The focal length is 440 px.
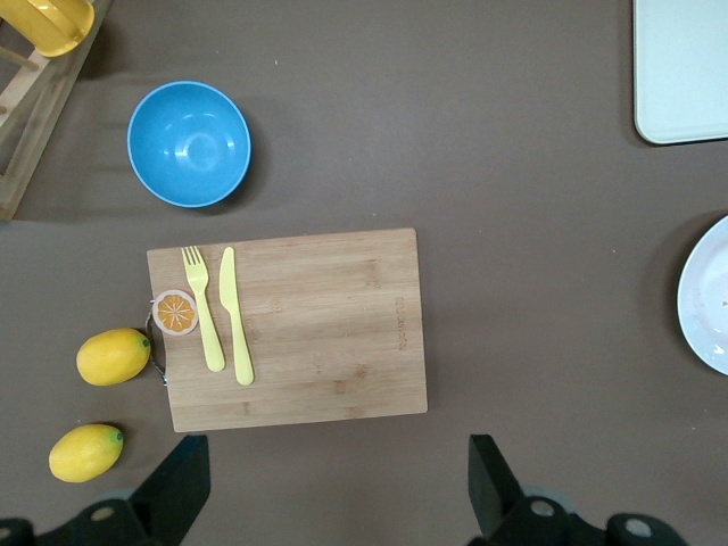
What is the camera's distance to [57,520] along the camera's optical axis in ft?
1.951

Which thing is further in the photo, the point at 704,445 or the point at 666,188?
the point at 704,445

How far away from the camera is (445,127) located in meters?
0.535

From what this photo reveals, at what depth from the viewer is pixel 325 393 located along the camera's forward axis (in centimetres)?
56.5

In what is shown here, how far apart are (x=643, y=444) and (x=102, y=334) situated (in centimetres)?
71.1

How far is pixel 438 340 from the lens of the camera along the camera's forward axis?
0.569m

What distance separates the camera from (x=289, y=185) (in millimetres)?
541

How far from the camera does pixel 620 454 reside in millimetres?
595

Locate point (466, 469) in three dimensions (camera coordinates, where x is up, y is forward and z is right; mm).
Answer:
(-259, 593, 134)

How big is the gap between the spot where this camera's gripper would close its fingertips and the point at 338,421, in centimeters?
43.6

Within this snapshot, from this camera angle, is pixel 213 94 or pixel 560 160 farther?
pixel 560 160

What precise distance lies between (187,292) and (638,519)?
52.9 cm

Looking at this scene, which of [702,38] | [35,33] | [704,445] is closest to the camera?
[35,33]

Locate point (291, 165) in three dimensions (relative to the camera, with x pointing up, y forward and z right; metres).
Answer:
(0.137, 0.538, -0.093)

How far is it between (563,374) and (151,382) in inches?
21.25

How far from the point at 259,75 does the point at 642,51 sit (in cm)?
45.9

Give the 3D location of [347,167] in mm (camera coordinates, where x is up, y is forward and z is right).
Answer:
(135, 540, -25)

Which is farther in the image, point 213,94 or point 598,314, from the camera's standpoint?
point 598,314

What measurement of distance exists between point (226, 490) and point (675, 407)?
61.5 cm

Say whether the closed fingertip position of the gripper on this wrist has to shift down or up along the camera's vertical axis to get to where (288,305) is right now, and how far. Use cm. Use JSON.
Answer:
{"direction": "up", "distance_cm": 2.8}

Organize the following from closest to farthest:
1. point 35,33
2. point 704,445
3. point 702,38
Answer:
point 35,33 → point 702,38 → point 704,445

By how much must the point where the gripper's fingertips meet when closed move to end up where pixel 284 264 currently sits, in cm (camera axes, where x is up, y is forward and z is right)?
(7.9, 37.7, -9.1)

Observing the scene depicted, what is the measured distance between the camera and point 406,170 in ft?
1.775

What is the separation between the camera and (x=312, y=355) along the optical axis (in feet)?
1.827

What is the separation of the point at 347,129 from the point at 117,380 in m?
0.410

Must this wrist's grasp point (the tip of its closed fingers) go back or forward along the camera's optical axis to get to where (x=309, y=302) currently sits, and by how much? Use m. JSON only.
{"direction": "forward", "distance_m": 0.383}

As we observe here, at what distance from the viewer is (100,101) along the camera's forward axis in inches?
20.62
